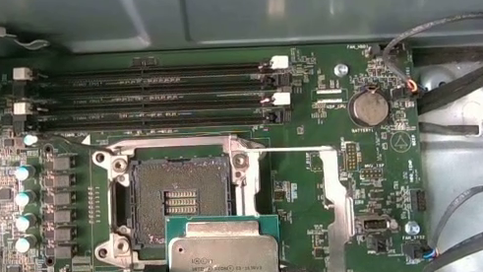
Q: Point to a thin silver lever rod, then give the depth in centimetres.
A: <299, 149>, 22.9 cm
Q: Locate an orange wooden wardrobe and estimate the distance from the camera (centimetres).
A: I don't see an orange wooden wardrobe.
Q: The round coin battery — how wide is it in reality, in centimetres?
A: From the image, the width of the round coin battery is estimated at 2.3 cm.
